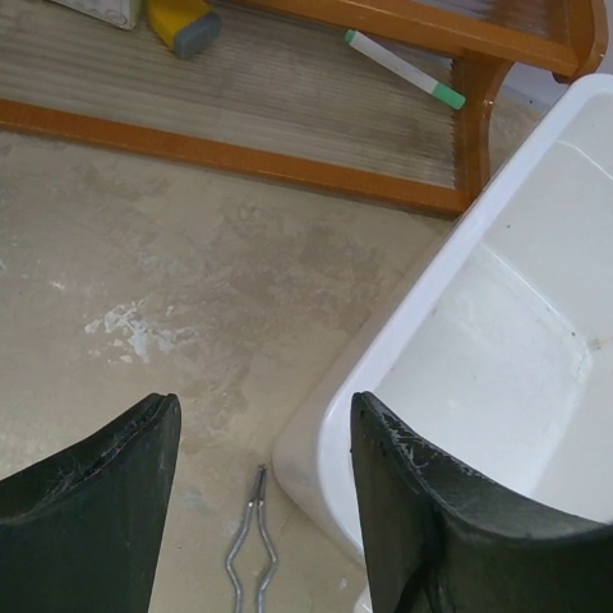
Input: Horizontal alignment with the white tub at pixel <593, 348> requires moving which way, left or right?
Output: Pretty sure it's right.
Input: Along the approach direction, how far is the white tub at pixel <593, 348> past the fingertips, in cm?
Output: 22.6 centimetres along the approach axis.
